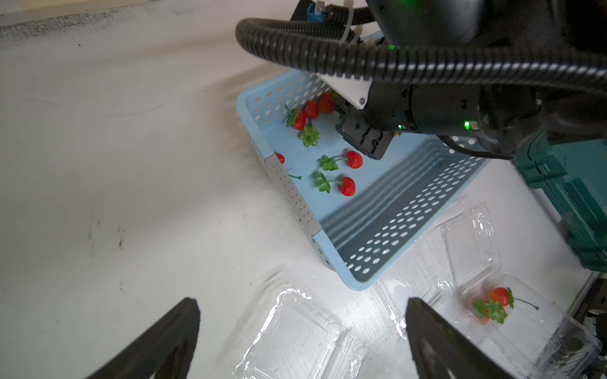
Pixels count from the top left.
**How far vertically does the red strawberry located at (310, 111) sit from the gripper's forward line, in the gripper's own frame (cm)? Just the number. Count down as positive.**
-4.4

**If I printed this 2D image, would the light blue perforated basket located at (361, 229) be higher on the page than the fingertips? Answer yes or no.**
Yes

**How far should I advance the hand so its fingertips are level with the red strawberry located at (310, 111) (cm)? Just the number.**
24.8

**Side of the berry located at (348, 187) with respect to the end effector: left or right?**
right

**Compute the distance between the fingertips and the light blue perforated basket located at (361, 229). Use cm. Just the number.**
21.3

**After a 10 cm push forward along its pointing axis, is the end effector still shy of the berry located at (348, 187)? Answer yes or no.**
Yes

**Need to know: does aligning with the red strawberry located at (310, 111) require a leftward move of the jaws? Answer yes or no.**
No

